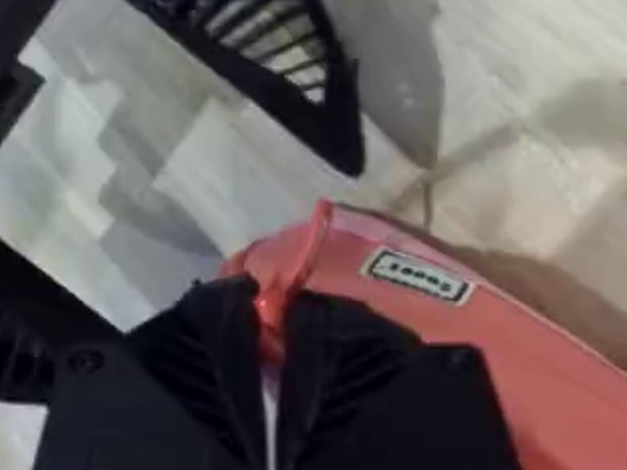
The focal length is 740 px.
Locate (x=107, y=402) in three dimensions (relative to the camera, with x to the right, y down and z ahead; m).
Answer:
(-0.038, 0.031, 0.133)

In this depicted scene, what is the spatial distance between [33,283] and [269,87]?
0.101 meters

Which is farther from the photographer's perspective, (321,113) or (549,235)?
(549,235)

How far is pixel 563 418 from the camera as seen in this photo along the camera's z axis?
0.211 metres

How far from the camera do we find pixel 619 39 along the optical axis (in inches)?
10.48

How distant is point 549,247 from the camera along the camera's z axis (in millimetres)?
282

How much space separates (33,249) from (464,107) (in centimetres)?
22.6

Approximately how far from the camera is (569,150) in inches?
10.87

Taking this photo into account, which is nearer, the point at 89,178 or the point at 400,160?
the point at 400,160

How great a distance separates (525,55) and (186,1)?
139 mm

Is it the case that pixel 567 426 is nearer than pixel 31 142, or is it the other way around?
pixel 567 426

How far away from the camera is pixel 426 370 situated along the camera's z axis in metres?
0.144

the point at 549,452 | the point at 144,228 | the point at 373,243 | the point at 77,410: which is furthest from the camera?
the point at 144,228

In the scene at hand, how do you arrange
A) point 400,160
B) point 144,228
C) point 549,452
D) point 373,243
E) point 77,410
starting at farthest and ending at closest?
1. point 144,228
2. point 400,160
3. point 373,243
4. point 549,452
5. point 77,410

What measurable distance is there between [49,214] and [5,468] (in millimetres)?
151

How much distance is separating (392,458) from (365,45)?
0.209 metres

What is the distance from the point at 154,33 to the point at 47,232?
4.55 inches

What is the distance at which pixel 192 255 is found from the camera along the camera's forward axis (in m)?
0.338

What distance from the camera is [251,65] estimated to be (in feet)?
0.669

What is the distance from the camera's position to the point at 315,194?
1.028ft

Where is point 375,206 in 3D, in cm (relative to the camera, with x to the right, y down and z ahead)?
(2.5, -1.1, 30.4)

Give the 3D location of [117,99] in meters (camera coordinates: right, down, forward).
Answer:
(-0.092, -0.063, 0.343)

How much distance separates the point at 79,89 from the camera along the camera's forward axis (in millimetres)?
350
